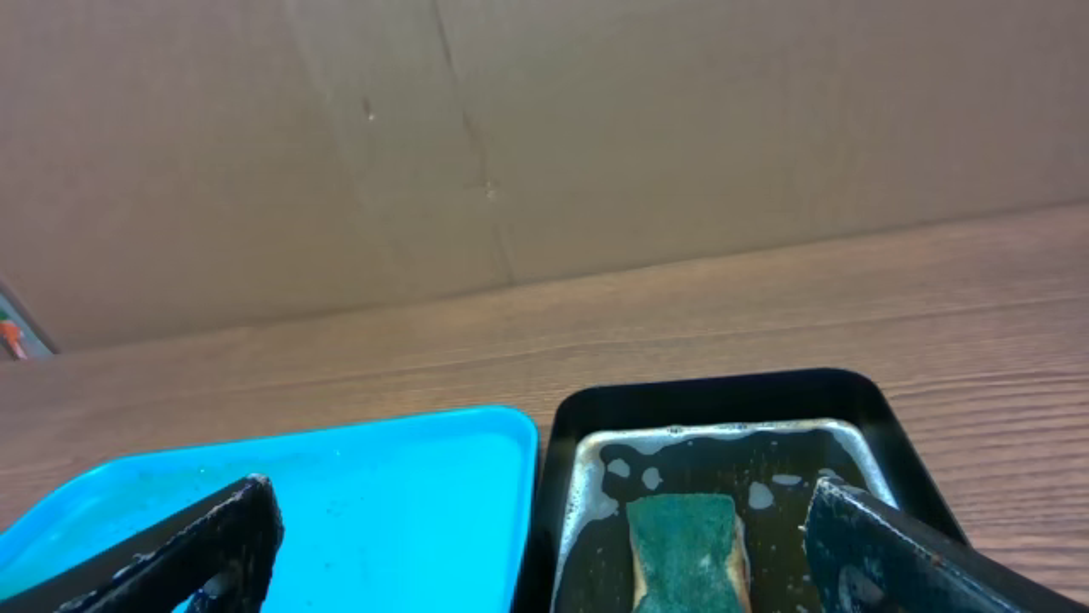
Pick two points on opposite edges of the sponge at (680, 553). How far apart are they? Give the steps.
Physical size ≈ 5.1 cm
Opposite edges: (634, 556), (744, 551)
Size in the image = √((744 − 634)² + (556 − 551)²) = 110 px
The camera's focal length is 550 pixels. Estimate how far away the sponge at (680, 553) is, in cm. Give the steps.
Depth = focal length × physical size / size in the image = 550 × 5.1 / 110 = 25.5 cm
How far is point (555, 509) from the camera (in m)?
0.316
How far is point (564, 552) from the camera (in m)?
0.299
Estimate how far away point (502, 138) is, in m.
0.577
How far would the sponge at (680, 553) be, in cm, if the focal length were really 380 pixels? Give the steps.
Depth = focal length × physical size / size in the image = 380 × 5.1 / 110 = 17.6 cm
